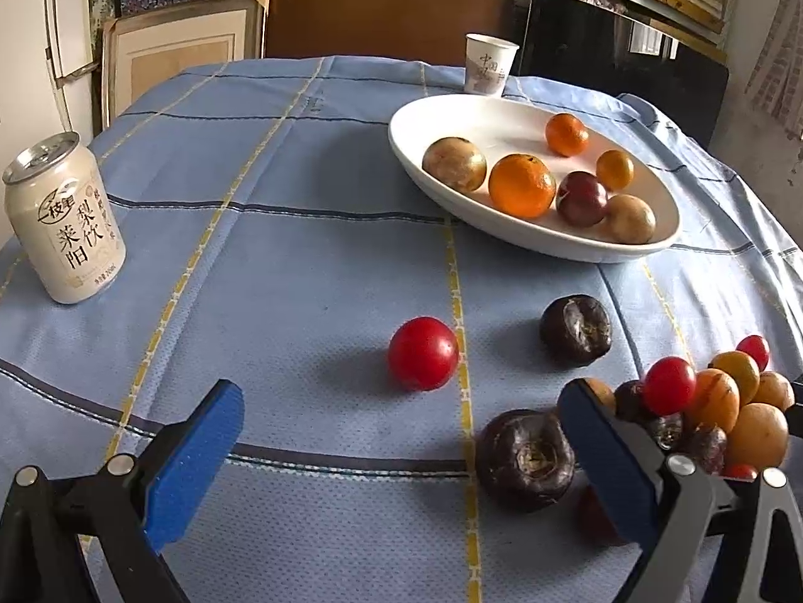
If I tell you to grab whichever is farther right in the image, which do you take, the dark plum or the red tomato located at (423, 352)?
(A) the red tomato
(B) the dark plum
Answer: (B) the dark plum
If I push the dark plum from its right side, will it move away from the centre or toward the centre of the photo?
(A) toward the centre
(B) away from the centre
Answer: (A) toward the centre
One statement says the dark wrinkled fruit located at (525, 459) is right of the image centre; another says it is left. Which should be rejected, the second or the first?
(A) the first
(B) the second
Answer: (B) the second
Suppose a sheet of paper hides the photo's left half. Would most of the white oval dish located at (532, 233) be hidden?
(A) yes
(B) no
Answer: (B) no
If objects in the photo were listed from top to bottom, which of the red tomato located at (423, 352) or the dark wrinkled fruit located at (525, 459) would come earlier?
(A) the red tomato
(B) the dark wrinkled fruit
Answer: (A) the red tomato
